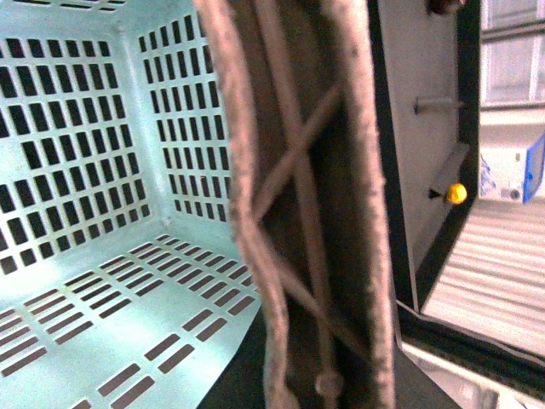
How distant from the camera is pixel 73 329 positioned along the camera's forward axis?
9.33 inches

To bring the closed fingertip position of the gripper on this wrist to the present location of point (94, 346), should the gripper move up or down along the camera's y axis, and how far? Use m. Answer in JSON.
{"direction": "down", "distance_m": 0.070}

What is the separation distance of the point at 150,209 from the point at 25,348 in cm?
15.1

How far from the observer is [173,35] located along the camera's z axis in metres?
0.274

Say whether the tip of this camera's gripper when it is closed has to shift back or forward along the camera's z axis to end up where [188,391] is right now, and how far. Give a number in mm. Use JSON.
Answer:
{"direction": "back", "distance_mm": 44}

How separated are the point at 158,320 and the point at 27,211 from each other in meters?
0.136

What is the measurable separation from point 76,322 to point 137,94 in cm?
19.8

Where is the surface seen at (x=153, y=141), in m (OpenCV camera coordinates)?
(-0.113, -0.064, 0.323)

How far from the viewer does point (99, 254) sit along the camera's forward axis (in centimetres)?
30.6

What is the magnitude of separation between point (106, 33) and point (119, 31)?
0.037ft

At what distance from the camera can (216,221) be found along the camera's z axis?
32.6cm

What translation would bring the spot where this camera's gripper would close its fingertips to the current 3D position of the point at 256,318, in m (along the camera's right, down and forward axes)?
(-0.013, 0.006, -0.016)

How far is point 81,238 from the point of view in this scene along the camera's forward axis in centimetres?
29.5

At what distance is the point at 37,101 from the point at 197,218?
6.31 inches

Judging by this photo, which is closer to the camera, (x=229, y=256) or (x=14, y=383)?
(x=14, y=383)

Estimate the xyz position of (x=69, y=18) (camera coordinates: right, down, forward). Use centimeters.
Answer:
(-15.7, -14.7, 25.9)

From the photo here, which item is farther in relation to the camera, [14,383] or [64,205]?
[64,205]

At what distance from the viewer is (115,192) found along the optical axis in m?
0.311

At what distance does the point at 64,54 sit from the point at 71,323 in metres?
0.205

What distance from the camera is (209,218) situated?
1.081ft

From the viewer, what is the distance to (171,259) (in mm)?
312

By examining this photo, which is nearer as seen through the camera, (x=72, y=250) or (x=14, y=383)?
(x=14, y=383)

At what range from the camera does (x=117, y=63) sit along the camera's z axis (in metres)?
0.291

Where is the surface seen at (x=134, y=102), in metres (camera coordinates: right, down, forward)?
(-0.125, -0.096, 0.308)

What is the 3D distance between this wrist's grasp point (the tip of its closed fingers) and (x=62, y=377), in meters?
0.189
